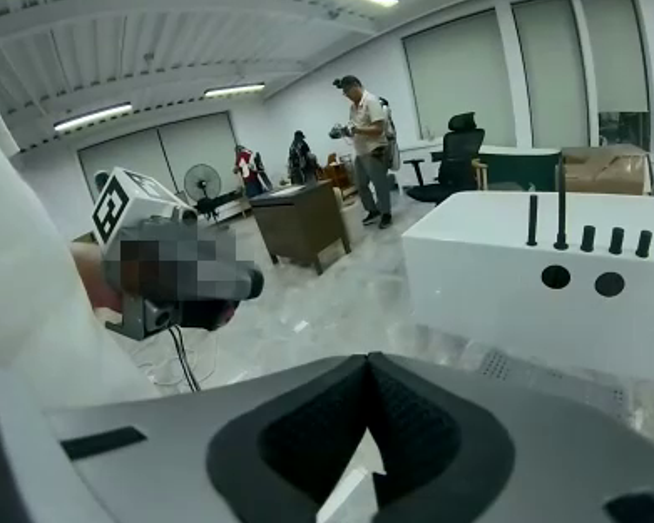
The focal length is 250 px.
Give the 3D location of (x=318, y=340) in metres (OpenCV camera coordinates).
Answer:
(-0.055, 0.470, 1.509)

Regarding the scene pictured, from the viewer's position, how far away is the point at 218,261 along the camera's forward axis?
7.86 inches

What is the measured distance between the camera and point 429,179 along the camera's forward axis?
3667mm

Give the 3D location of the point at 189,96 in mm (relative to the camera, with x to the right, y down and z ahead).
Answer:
(-2852, -3190, 4237)

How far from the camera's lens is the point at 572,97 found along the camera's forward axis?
1855mm

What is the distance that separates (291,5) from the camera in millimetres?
2014

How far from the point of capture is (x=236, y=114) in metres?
5.15

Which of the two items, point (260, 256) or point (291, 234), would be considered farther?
point (260, 256)

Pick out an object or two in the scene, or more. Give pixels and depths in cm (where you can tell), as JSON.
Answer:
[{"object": "person", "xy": [367, 151]}, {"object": "bathtub", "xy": [579, 284], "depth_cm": 62.9}]

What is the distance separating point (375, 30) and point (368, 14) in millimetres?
302

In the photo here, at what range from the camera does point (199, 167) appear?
445.0cm

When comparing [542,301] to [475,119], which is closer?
[542,301]

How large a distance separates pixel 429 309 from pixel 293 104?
5.50 metres

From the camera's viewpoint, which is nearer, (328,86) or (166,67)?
(166,67)

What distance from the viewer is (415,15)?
239.0cm

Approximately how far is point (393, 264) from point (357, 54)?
153.46 inches

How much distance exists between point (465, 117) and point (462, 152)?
1.219 ft

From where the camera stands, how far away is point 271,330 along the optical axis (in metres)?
1.72
